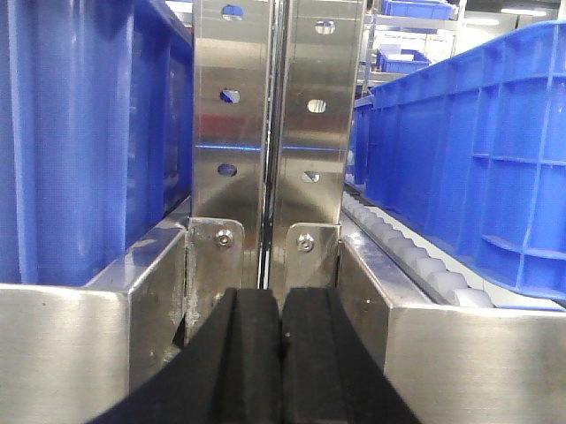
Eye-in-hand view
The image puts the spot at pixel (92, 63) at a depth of 220mm.
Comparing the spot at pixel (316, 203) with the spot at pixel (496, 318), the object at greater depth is the spot at pixel (316, 203).
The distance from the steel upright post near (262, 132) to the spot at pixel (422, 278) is 144mm.
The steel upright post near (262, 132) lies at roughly 277mm from the camera.
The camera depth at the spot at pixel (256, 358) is 82mm.
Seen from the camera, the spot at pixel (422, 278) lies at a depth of 293mm.
